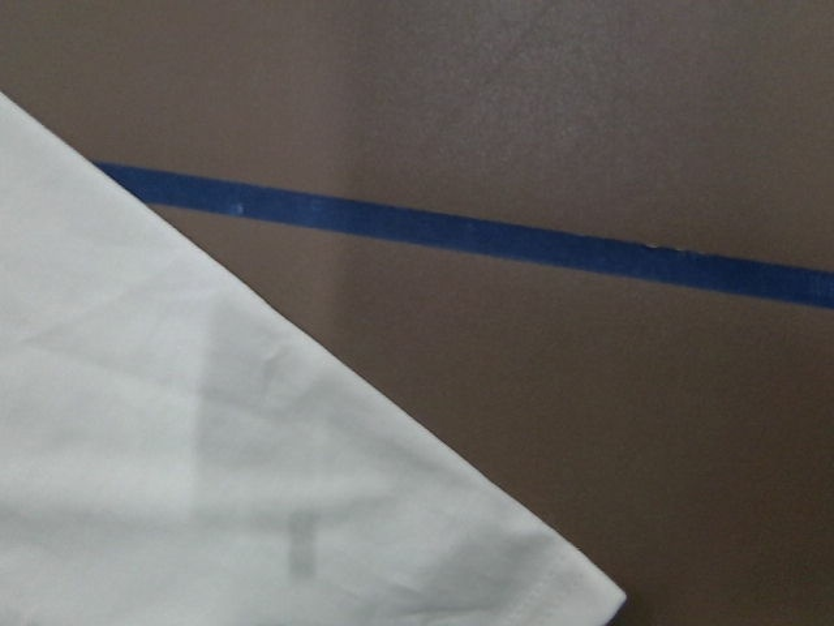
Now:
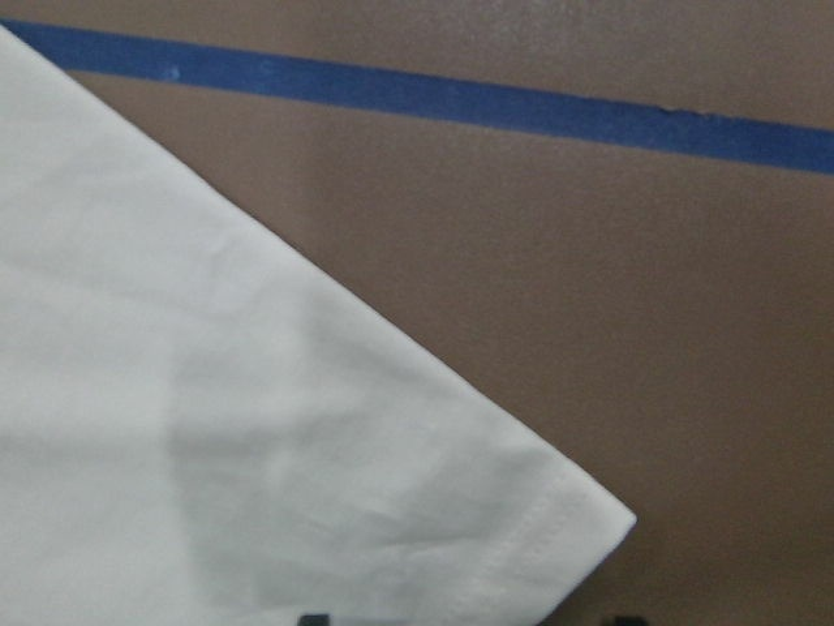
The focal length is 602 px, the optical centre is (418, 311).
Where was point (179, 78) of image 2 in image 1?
[242, 213]
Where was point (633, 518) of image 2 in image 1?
[624, 595]
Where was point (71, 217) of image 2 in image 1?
[148, 326]
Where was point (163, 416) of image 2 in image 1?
[220, 497]
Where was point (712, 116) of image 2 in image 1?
[688, 252]
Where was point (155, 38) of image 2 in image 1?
[224, 180]
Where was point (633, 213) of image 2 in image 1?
[623, 332]
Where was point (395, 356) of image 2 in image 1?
[419, 450]
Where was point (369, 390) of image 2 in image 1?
[397, 478]
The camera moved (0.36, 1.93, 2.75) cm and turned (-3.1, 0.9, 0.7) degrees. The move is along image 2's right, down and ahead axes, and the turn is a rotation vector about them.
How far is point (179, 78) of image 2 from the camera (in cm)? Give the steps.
Same point in image 1: (242, 213)
Lens distortion: small
Corrected for the turn = (242, 213) rotated by (3.1, -0.9, -0.7) degrees = (228, 181)
Shift in y = 181 − 78 = 103 px
Pixels from centre = 181 − 311 = -130 px
Depth = (focal length × move down − pixels from centre × move ahead) ÷ shift = (602 × 1.93 − (-130) × 2.75) ÷ 103 = (1161.86 − (-357.5)) ÷ 103 = 1519.36 ÷ 103 = 14.8 cm
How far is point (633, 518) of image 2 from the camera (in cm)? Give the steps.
Same point in image 1: (624, 595)
Lens distortion: small
Corrected for the turn = (624, 595) rotated by (3.1, -0.9, -0.7) degrees = (612, 552)
Shift in y = 552 − 518 = 34 px
Pixels from centre = 552 − 311 = 241 px
Depth = (focal length × move down − pixels from centre × move ahead) ÷ shift = (602 × 1.93 − 241 × 2.75) ÷ 34 = (1161.86 − 662.75) ÷ 34 = 499.11 ÷ 34 = 14.7 cm
